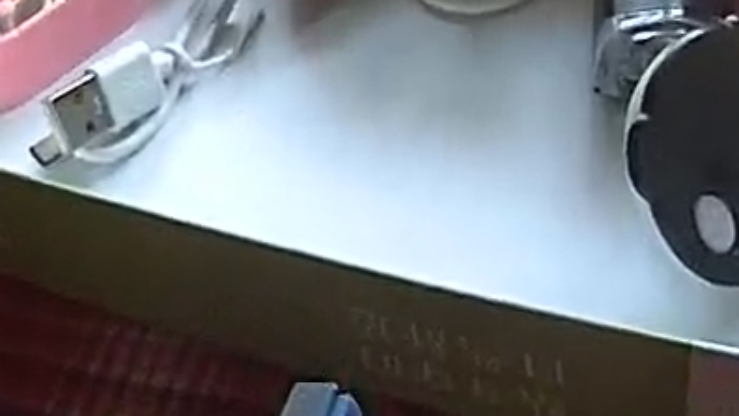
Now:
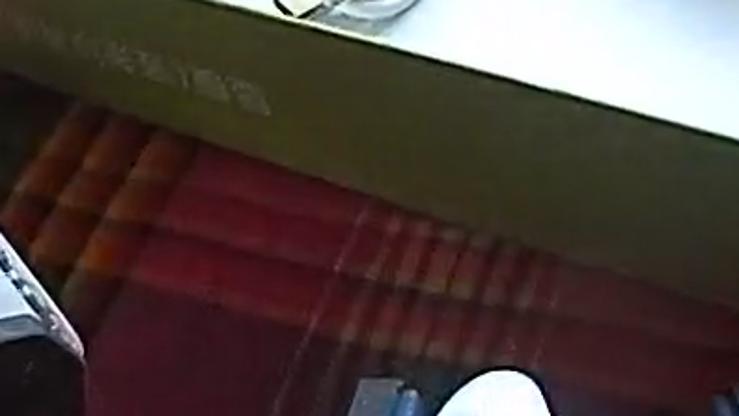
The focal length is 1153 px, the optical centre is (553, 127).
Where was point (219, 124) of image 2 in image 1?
out of view
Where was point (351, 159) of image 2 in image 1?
[72, 278]
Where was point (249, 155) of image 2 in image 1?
[5, 277]
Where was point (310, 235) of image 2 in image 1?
[49, 340]
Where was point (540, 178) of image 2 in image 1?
[195, 289]
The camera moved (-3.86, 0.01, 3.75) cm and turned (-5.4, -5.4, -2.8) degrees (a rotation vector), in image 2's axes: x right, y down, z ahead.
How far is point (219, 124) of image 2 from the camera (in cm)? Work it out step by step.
In image 1: out of view, so can't triangulate
Depth by eye ≈ 17.1 cm
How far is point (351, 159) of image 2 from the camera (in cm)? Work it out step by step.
In image 1: (72, 278)
Lens distortion: too large to triangulate
Depth by eye ≈ 16.0 cm
